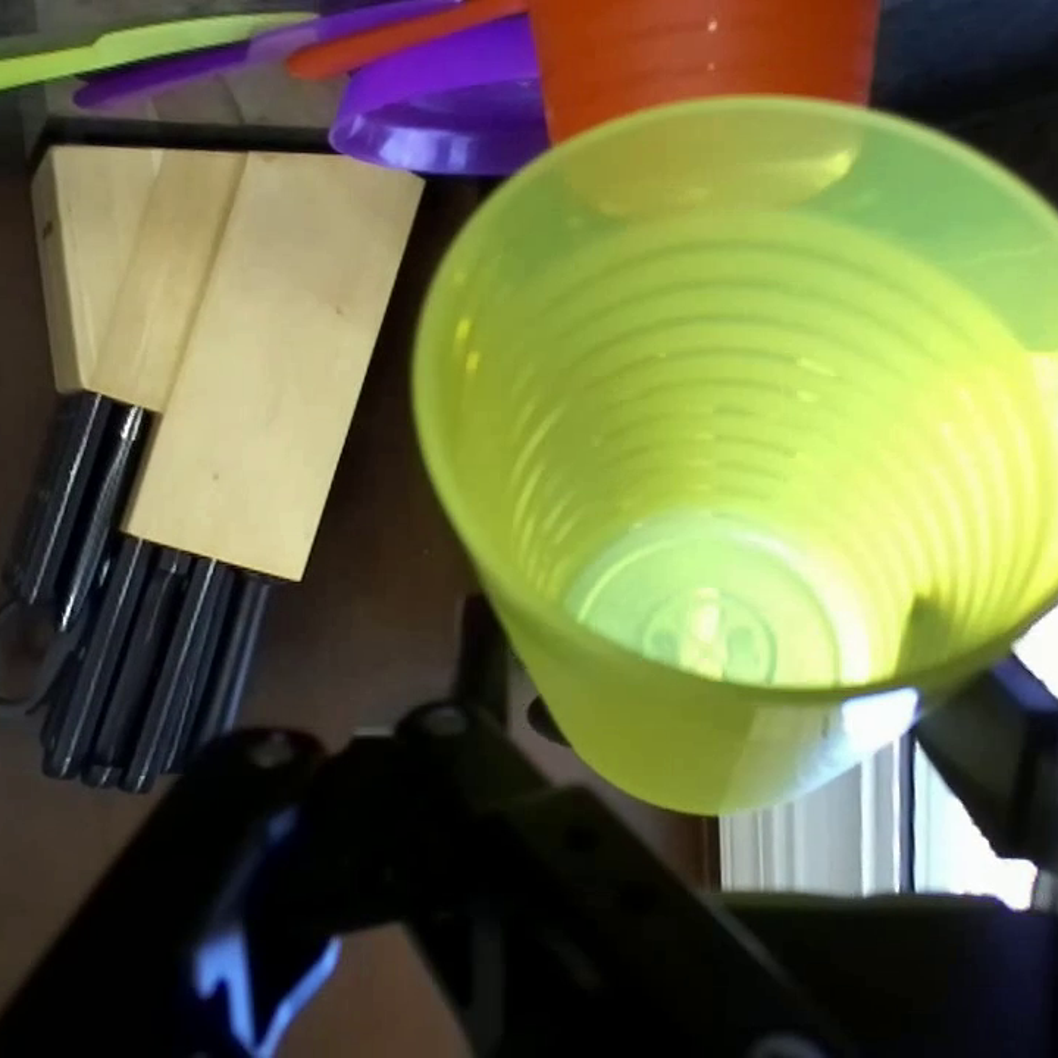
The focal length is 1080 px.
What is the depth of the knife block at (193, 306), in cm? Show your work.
Actual size ≈ 19.5 cm
Endpoints: (131, 535), (236, 153)
Apparent size = √((236 - 131)² + (535 - 153)²) = 396 px
Distance = focal length × actual size / apparent size = 1080 × 19.5 / 396 = 53.2 cm
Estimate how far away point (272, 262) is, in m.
0.541
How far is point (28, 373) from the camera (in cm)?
60.6
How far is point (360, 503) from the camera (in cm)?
71.0
